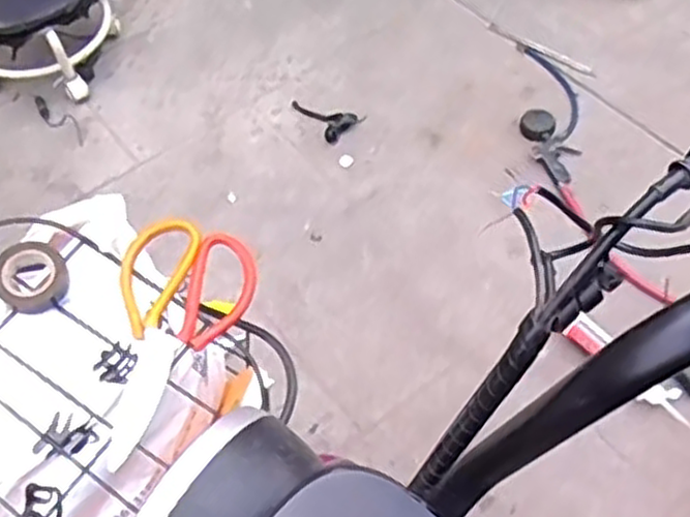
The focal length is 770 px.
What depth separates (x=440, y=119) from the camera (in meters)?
1.628

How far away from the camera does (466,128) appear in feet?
5.254

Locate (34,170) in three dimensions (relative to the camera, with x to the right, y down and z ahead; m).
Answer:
(-0.677, -0.193, 1.690)

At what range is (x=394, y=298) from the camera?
1.368 meters

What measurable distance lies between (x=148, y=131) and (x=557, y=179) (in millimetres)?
884

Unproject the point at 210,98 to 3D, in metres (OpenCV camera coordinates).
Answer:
(-0.304, -0.361, 1.748)

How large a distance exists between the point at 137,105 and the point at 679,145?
1.170 m

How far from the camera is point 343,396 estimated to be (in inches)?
52.32

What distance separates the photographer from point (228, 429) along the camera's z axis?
0.451 m

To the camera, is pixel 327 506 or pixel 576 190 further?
pixel 576 190

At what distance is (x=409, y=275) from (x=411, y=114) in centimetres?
43.5

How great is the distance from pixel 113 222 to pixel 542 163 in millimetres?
1073

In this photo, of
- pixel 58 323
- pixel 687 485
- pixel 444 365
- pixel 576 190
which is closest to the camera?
pixel 58 323

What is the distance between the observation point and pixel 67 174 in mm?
1677

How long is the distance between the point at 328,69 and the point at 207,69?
286 mm

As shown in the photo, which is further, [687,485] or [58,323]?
[687,485]

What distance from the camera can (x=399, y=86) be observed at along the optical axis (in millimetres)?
1700

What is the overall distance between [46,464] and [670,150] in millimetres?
1372

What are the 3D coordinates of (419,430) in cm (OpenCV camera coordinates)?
(12.5, 28.9, 129.7)

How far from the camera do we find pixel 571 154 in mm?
1552

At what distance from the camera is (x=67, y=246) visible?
0.655m

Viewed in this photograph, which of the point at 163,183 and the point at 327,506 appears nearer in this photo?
the point at 327,506

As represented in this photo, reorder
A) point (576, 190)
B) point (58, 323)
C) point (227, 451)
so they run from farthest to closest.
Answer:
point (576, 190)
point (58, 323)
point (227, 451)
